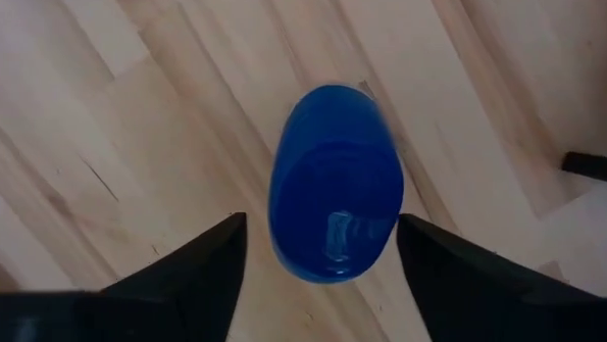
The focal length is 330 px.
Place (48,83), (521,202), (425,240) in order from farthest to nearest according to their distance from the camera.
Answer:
(521,202) > (48,83) > (425,240)

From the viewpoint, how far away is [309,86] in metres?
0.175

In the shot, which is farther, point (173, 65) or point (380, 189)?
point (173, 65)

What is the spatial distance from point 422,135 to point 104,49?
0.174 metres

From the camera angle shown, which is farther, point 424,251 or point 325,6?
point 325,6

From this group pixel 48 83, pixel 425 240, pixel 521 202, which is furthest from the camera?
pixel 521 202

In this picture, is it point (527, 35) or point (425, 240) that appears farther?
point (527, 35)

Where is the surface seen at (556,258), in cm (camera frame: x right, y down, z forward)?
(15.5, 5.4, 20.2)

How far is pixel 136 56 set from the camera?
0.167m

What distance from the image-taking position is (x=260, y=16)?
168mm

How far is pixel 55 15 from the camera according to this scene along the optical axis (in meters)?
0.162

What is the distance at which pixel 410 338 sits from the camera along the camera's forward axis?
20.6 cm

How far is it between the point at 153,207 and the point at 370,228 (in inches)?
5.28

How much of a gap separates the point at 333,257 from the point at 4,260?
0.198 metres

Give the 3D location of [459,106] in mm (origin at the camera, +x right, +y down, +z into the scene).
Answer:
(86, -35, 182)

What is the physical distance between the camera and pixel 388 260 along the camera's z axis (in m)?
0.196

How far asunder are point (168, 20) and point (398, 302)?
0.668 feet

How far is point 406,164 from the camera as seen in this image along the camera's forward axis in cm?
18.6

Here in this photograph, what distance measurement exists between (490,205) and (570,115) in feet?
0.219

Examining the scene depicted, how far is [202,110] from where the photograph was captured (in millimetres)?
174

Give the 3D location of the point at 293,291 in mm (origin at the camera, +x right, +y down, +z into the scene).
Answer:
(-6, 71, 196)

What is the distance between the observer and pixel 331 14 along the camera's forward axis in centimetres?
17.0
